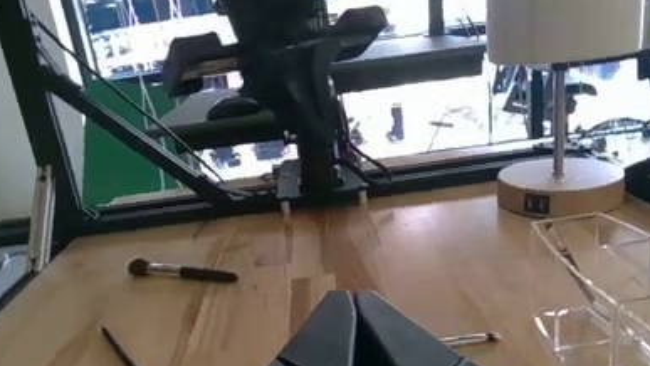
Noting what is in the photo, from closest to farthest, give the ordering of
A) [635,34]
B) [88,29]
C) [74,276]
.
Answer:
[635,34]
[74,276]
[88,29]

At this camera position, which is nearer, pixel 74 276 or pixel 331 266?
pixel 331 266

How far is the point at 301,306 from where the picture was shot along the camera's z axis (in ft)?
1.62

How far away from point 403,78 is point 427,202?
51.3 cm

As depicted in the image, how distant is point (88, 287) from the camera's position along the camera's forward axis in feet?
1.93

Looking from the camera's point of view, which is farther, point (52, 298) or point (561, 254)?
point (52, 298)

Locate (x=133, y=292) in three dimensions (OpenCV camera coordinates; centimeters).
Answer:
(-20.1, 11.6, 56.0)

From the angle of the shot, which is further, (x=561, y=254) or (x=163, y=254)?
(x=163, y=254)

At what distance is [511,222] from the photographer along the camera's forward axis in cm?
62.1

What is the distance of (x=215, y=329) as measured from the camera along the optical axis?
0.47 m

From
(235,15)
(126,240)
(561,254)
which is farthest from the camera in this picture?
(126,240)

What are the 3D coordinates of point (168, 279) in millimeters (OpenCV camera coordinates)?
(-170, 105, 582)

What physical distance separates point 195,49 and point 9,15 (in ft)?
1.37

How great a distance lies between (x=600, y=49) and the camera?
1.814 feet

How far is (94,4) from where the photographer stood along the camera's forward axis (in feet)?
11.12

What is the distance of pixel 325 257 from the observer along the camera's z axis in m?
0.59

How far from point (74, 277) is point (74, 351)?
0.578ft

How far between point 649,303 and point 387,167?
433mm

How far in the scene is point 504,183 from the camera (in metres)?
0.66

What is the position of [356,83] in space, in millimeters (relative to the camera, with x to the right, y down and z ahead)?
(65, -206, 1156)

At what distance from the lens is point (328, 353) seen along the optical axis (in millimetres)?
75

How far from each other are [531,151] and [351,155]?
262 millimetres

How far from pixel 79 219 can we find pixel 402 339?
2.483 feet
